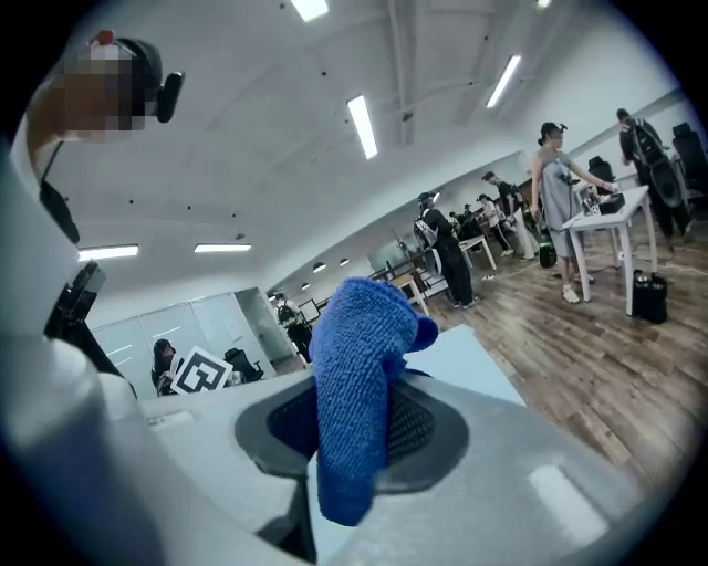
What distance is the spot at column 325, row 243 from the camera at? Its depth is about 13.1 ft.
Find the real distance, not the image one, between the spot at column 397, row 186 and the spot at column 433, row 146. Around 4.5 ft.
What's the spatial distance between the spot at column 392, row 142 and the spot at column 447, row 227? Looks like 8.9 ft.
For this image, is the camera closer to the spot at column 397, row 186 or not, when compared with the spot at column 447, row 227? Return a boolean. false
